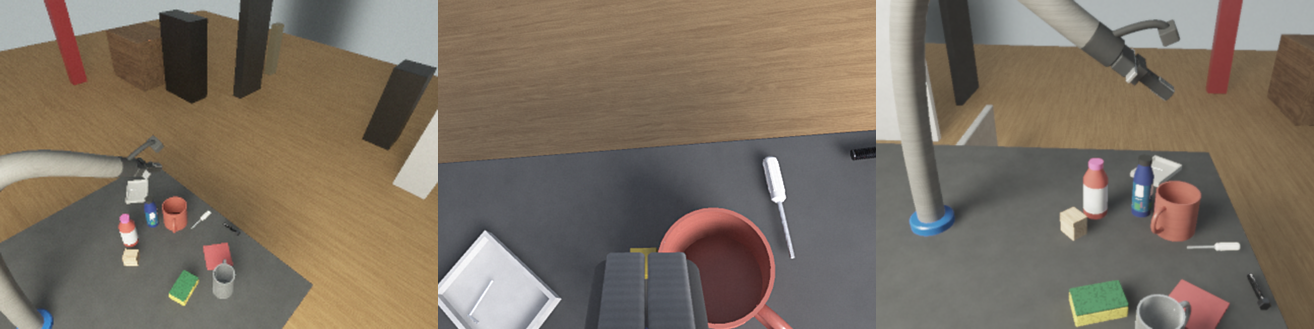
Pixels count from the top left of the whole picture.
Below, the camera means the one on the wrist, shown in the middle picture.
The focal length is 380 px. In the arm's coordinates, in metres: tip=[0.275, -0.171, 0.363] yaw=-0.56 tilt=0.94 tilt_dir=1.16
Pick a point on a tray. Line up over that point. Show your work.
Tray: pixel (502, 302)
Spot straight below the gripper: (709, 320)
Offset right in the picture ~ -0.216 m
Offset up in the picture ~ 0.021 m
Picture right, in the arm's axes = (cos(yaw), sin(yaw)) = (cos(-0.56), sin(-0.56)) = (0.847, -0.531)
Picture up, in the arm's axes = (-sin(yaw), cos(yaw)) = (0.531, 0.847)
Move = offset right * picture right + offset up * picture up = -0.216 * (0.847, -0.531) + 0.021 * (0.531, 0.847) = (-0.172, 0.132) m
New position = tip + move = (0.275, -0.171) + (-0.172, 0.132) = (0.103, -0.039) m
Distance to move = sqrt((-0.172)**2 + 0.132**2) = 0.217 m
Lined up before moving (within 0.02 m)? 0.217 >= 0.02, so no
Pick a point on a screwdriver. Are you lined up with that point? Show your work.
Screwdriver: pixel (777, 194)
Spot straight below the gripper: (709, 320)
Offset right in the picture ~ 0.079 m
Offset up in the picture ~ 0.115 m
Picture right, in the arm's axes = (cos(yaw), sin(yaw)) = (cos(-0.56), sin(-0.56)) = (0.847, -0.531)
Picture up, in the arm's axes = (-sin(yaw), cos(yaw)) = (0.531, 0.847)
Move = offset right * picture right + offset up * picture up = 0.079 * (0.847, -0.531) + 0.115 * (0.531, 0.847) = (0.128, 0.055) m
New position = tip + move = (0.275, -0.171) + (0.128, 0.055) = (0.403, -0.116) m
Distance to move = sqrt(0.128**2 + 0.055**2) = 0.139 m
Lined up (within 0.02 m)? 0.139 >= 0.02, so no
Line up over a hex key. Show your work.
Hex key: pixel (473, 308)
Spot straight below the gripper: (709, 320)
Offset right in the picture ~ -0.247 m
Offset up in the picture ~ 0.016 m
Picture right, in the arm's axes = (cos(yaw), sin(yaw)) = (cos(-0.56), sin(-0.56)) = (0.847, -0.531)
Picture up, in the arm's axes = (-sin(yaw), cos(yaw)) = (0.531, 0.847)
Move = offset right * picture right + offset up * picture up = -0.247 * (0.847, -0.531) + 0.016 * (0.531, 0.847) = (-0.201, 0.145) m
New position = tip + move = (0.275, -0.171) + (-0.201, 0.145) = (0.074, -0.026) m
Distance to move = sqrt((-0.201)**2 + 0.145**2) = 0.248 m
Lined up before moving (within 0.02 m)? 0.248 >= 0.02, so no
